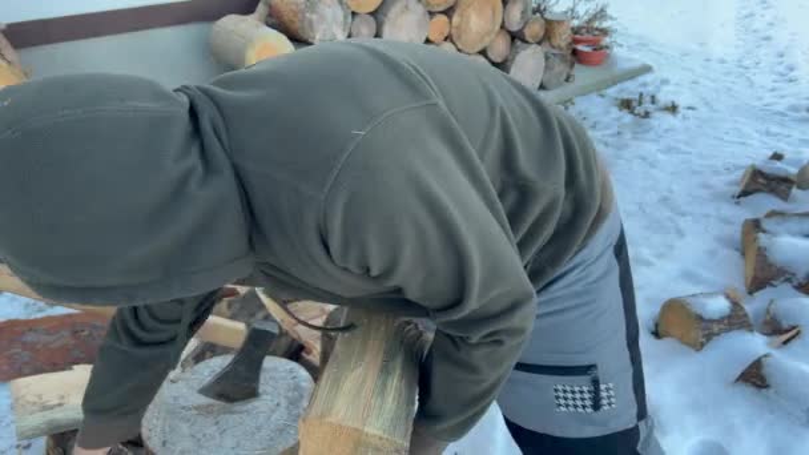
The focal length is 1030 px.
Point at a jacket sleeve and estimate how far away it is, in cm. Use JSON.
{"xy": [435, 258], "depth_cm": 140.3}
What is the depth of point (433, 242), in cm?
138.6
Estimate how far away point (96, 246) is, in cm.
133.0
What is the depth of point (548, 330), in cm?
180.6
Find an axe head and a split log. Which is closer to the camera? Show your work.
Axe head: at (242, 366), depth ≈ 186.2 cm
Split log: at (701, 318), depth ≈ 275.9 cm
Depths: 186.2 < 275.9
Answer: axe head
